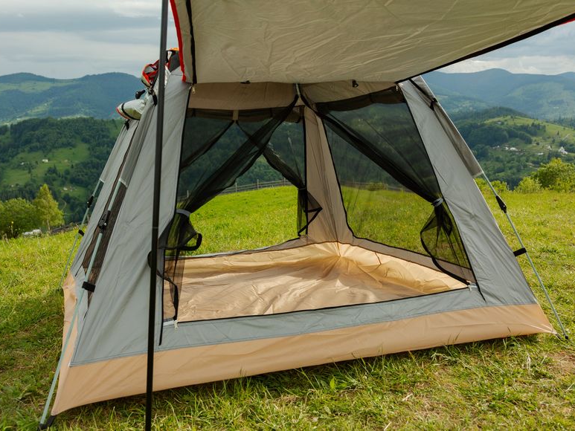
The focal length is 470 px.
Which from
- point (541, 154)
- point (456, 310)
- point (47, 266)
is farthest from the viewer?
point (541, 154)

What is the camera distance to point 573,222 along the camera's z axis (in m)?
6.47

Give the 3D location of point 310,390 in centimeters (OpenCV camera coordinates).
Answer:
(12, 93, 247)

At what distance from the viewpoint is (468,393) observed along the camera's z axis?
7.98 ft

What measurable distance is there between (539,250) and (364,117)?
288 centimetres

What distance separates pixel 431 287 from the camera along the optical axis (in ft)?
11.0

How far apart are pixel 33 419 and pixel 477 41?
288cm

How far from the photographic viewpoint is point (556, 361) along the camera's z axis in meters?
2.72

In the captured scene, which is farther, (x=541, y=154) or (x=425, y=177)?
(x=541, y=154)

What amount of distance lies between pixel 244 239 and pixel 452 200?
2833 millimetres

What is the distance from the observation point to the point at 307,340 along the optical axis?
2.67 m

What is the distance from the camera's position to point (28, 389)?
2.51 m

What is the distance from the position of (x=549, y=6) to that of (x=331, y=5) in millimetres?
889

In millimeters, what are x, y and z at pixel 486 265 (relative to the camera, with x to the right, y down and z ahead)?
(1274, 322, 3023)

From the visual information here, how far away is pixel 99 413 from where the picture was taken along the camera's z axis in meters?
2.27

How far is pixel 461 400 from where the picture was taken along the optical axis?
2363mm

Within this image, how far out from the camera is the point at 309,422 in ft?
7.17

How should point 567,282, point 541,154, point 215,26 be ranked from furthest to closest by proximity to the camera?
point 541,154, point 567,282, point 215,26

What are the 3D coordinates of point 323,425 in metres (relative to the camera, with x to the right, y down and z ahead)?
(0.17, 0.98, 2.19)

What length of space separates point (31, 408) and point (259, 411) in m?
1.17

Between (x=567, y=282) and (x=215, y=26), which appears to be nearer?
(x=215, y=26)

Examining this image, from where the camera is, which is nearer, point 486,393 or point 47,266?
point 486,393

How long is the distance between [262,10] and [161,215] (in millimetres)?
1328
